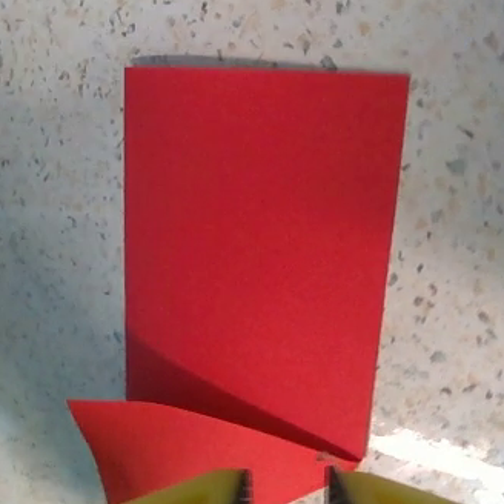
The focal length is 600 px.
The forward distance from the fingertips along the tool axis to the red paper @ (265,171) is 3in.
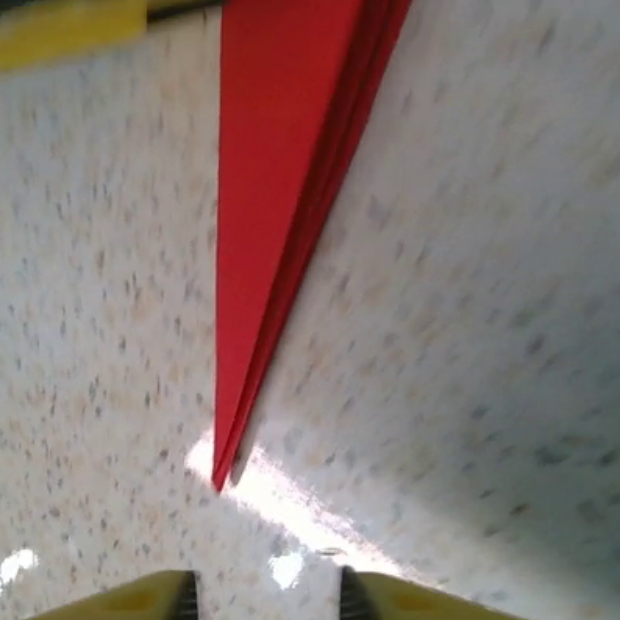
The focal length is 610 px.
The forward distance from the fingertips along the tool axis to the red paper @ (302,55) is 3in.
